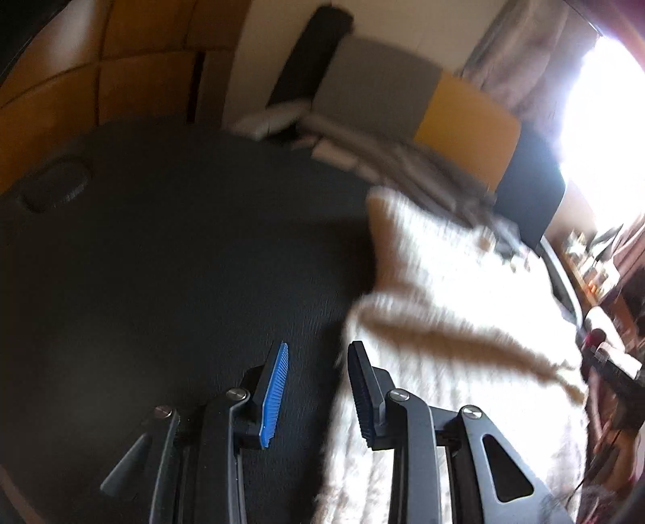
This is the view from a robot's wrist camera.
What distance is the spot at (332, 434) from the camera at? Reply in plain English.
The depth is 0.132 meters.
What distance is the spot at (373, 211) from the camera at? Reply in plain English.
The depth is 0.249 meters.
What distance is the spot at (231, 291) from the camera at? Reply in plain English.
The depth is 0.187 meters.
What distance is the spot at (317, 306) from the camera at? Reply in plain English.
The depth is 0.201 meters.
What distance is the spot at (412, 403) from the camera at? Reply in plain English.
The depth is 0.070 meters.
What distance is the spot at (174, 249) from the camera at? Reply in plain English.
The depth is 0.193 meters.
Say how far the spot at (174, 249) is from the spot at (373, 211). Reply in plain English.
About 0.199 meters apart.
At what distance from the camera does the spot at (400, 277) appear? Reply in plain English.
Estimated at 0.200 meters.
